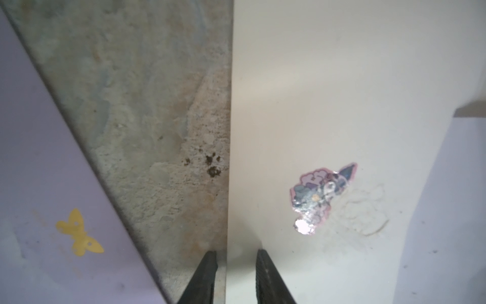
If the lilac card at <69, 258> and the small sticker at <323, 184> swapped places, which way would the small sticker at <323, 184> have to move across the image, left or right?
left
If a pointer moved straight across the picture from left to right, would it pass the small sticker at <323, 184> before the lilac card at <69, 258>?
no
